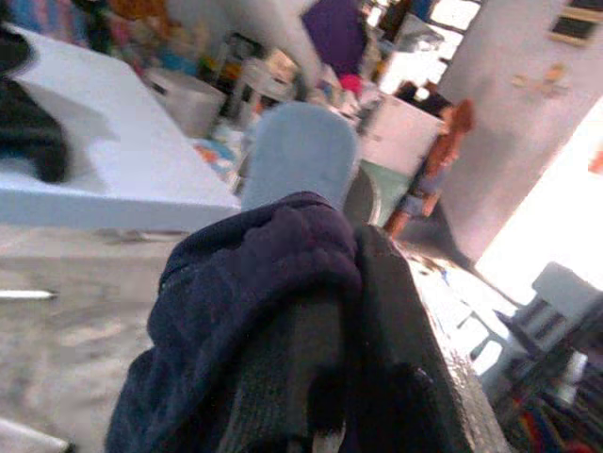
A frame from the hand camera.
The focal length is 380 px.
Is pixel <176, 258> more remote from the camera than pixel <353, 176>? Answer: no
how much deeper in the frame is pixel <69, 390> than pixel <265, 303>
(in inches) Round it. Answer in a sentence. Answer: Relative to the camera, pixel <69, 390> is deeper than pixel <265, 303> by 34 inches.
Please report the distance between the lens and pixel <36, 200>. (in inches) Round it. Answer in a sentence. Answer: The depth of pixel <36, 200> is 15 inches.
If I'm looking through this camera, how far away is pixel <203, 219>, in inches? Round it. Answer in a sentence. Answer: Along the camera's viewing axis, pixel <203, 219> is 20 inches out.
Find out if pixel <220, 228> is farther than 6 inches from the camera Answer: no
